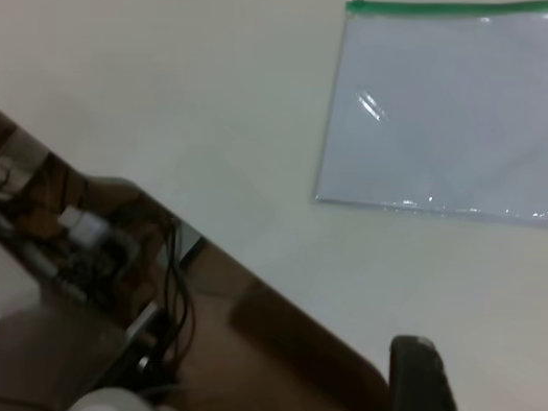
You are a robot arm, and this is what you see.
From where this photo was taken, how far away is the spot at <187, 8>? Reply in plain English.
The depth of the spot at <187, 8> is 0.681 m.
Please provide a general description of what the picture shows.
A clear plastic bag with a green edge lies on an off-white surface, with a dark gripper tip at the bottom and blurry cables and other clutter beyond the surface at the lower left.
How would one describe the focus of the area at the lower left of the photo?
Soft and blurry
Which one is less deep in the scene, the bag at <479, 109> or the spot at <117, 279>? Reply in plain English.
Between the bag at <479, 109> and the spot at <117, 279>, the one closer to the camera is the bag at <479, 109>.
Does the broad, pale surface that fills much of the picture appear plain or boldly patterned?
It appears plain, with no bold pattern.
